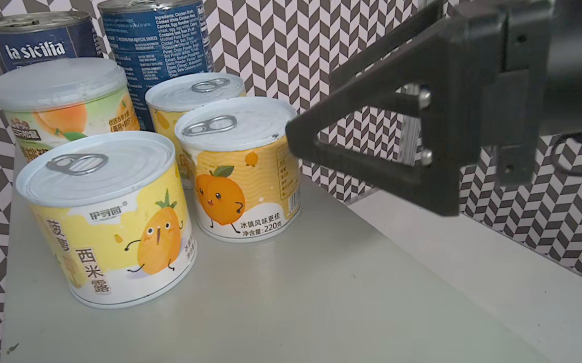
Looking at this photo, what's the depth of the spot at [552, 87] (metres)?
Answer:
0.144 m.
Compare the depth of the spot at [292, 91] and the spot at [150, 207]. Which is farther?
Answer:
The spot at [292, 91].
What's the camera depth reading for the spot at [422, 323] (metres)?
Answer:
0.165 m.
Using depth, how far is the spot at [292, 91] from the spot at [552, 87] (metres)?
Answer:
0.598 m.
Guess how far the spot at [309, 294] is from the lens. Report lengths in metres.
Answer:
0.184 m.
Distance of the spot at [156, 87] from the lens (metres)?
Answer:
0.288 m.
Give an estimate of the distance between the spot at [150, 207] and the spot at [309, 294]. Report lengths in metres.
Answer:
0.091 m.
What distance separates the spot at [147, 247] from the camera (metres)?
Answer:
0.175 m.
